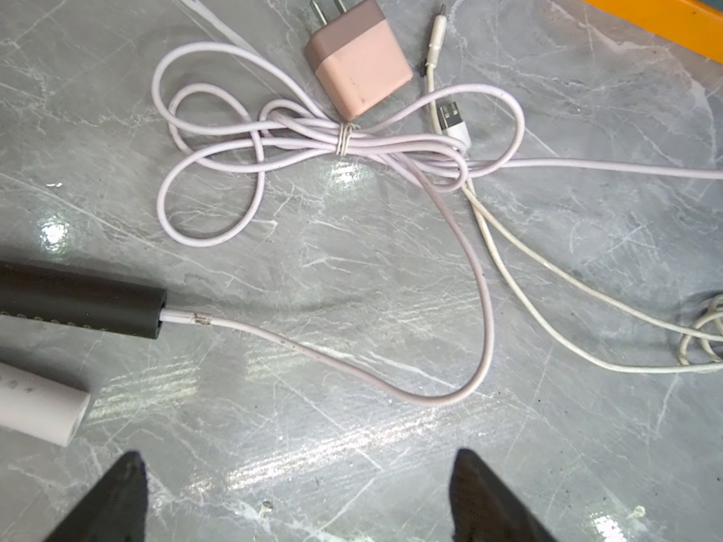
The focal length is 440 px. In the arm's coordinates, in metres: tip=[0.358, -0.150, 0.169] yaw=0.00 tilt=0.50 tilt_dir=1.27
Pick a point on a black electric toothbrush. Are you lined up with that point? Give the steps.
Black electric toothbrush: at (9, 288)
Where the gripper would land: (259, 328)
Error right in the picture ≈ -0.118 m
Error up in the picture ≈ 0.025 m
Picture right, in the arm's axes = (cos(yaw), sin(yaw)) = (cos(0.00), sin(0.00)) = (1.000, 0.000)
Picture up, in the arm's axes = (-sin(yaw), cos(yaw)) = (0.000, 1.000)
Move = error right × picture right + error up × picture up = -0.118 × (1.000, 0.000) + 0.025 × (0.000, 1.000) = (-0.118, 0.025) m
Goal = tip + move = (0.358, -0.150) + (-0.118, 0.025) = (0.240, -0.125) m
Length of the move = √((-0.118)² + 0.025²) = 0.121 m
Lined up (within 0.02 m)? 0.121 ≥ 0.02, so no
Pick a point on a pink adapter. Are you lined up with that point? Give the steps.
Pink adapter: at (355, 56)
Where the gripper would land: (259, 328)
Error right in the picture ≈ 0.048 m
Error up in the picture ≈ 0.134 m
Picture right, in the arm's axes = (cos(yaw), sin(yaw)) = (cos(0.00), sin(0.00)) = (1.000, 0.000)
Picture up, in the arm's axes = (-sin(yaw), cos(yaw)) = (0.000, 1.000)
Move = error right × picture right + error up × picture up = 0.048 × (1.000, 0.000) + 0.134 × (0.000, 1.000) = (0.048, 0.134) m
Goal = tip + move = (0.358, -0.150) + (0.048, 0.134) = (0.406, -0.016) m
Length of the move = √(0.048² + 0.134²) = 0.142 m
Lined up (within 0.02 m)? 0.142 ≥ 0.02, so no
